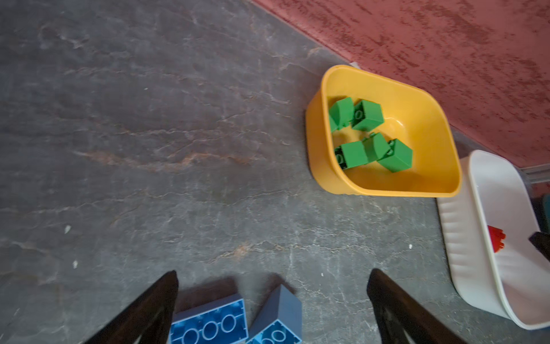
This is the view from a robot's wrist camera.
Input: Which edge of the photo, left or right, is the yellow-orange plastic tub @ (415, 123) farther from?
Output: left
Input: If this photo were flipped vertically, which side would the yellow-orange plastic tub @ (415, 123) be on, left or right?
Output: right
